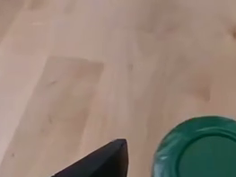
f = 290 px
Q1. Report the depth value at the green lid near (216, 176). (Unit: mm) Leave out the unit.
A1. 88

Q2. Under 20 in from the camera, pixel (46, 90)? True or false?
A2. true

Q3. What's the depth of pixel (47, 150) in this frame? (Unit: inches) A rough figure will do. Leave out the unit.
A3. 8

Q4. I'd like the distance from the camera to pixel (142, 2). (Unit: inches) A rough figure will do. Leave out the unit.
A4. 12

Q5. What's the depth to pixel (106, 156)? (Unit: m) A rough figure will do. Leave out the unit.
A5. 0.09

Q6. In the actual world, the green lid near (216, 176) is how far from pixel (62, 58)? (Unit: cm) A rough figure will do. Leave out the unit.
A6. 20

